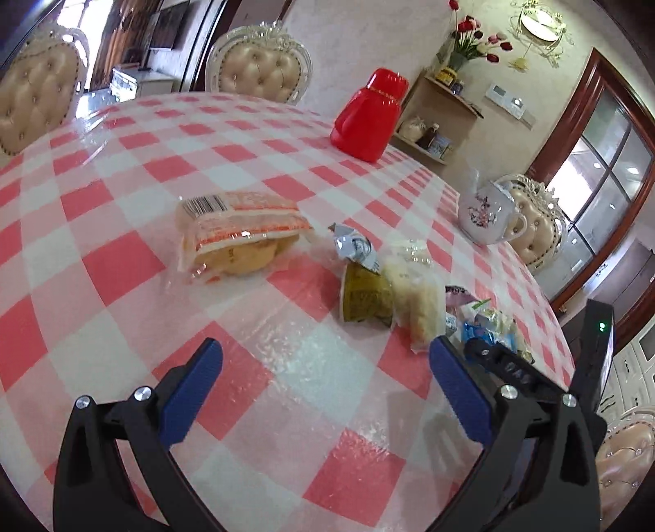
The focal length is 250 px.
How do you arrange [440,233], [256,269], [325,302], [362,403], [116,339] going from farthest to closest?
[440,233] → [325,302] → [256,269] → [362,403] → [116,339]

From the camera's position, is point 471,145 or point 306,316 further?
point 471,145

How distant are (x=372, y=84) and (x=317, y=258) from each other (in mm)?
477

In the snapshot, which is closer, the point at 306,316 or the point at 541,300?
the point at 306,316

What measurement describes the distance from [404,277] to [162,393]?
23.0cm

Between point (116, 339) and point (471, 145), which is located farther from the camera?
point (471, 145)

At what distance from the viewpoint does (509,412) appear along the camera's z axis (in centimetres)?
5.5

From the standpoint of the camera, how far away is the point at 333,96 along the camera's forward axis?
113.7 centimetres

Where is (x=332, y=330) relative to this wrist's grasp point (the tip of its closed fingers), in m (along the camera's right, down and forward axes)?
(0.005, 0.013, 0.063)

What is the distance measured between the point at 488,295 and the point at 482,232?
0.18 meters

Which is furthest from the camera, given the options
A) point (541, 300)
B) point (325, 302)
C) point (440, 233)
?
point (541, 300)

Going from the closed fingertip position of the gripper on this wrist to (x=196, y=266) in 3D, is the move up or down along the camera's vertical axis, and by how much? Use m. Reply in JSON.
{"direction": "up", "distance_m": 0.037}

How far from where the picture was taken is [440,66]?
0.88 m

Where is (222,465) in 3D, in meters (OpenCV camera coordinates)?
(-0.055, 0.105, 0.096)

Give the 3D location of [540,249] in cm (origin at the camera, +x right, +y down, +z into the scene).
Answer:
(109.8, -10.1, 95.1)

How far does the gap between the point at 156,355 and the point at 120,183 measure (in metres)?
0.20

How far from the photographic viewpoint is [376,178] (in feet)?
1.66

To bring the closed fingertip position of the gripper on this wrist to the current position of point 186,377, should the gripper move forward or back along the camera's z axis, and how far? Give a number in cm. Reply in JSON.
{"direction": "back", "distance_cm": 5.2}

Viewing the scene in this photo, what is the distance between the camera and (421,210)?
488 mm

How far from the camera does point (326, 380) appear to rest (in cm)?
16.1

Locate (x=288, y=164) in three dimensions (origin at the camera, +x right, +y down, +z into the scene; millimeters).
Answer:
(-60, -166, 373)

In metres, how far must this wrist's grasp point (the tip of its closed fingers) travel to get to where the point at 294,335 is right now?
0.05

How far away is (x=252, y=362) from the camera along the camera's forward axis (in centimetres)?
14.8

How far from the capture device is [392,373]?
187 mm

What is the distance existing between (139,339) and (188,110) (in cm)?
51.2

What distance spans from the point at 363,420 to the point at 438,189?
74.8cm

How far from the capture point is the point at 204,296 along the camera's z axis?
16.4cm
